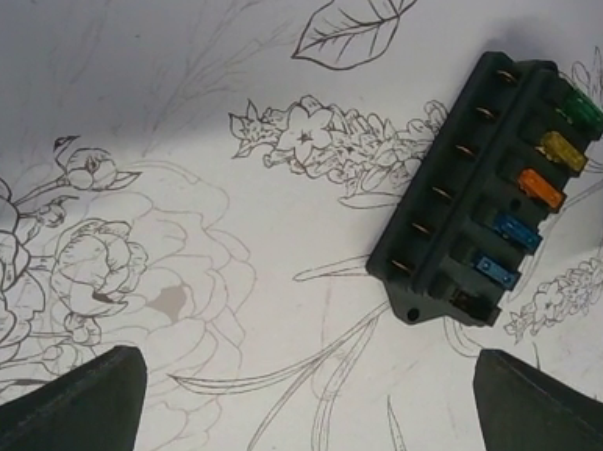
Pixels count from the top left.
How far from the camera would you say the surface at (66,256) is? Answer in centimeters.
19.0 cm.

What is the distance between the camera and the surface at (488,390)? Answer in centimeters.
Approximately 13.5 cm.

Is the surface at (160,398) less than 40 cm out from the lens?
yes

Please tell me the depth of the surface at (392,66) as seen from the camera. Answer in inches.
Roughly 8.6 in from the viewpoint.

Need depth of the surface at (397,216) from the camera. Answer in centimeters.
Roughly 23.0 cm from the viewpoint.

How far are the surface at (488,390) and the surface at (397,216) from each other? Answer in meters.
0.103 m

